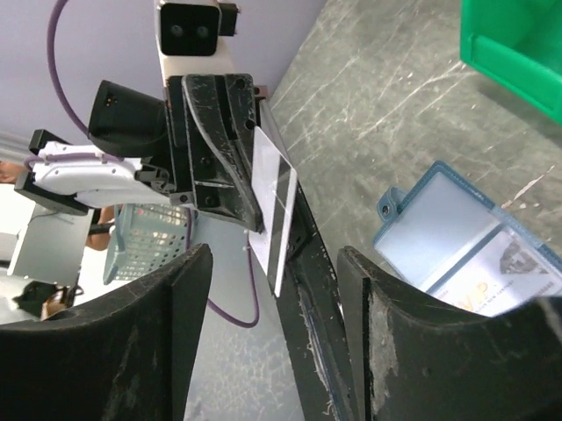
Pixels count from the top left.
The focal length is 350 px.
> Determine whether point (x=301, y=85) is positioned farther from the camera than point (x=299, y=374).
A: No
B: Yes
B
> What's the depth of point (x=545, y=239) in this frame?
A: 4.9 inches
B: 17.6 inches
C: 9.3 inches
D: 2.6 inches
C
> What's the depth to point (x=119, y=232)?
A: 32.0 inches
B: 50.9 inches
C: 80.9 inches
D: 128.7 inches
A
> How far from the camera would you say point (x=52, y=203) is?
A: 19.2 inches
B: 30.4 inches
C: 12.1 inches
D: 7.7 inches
A
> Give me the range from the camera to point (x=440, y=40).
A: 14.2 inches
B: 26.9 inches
A
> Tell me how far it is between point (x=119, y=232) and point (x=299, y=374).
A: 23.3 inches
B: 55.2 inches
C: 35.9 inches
A
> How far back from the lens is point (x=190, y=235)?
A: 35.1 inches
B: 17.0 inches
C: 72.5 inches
A
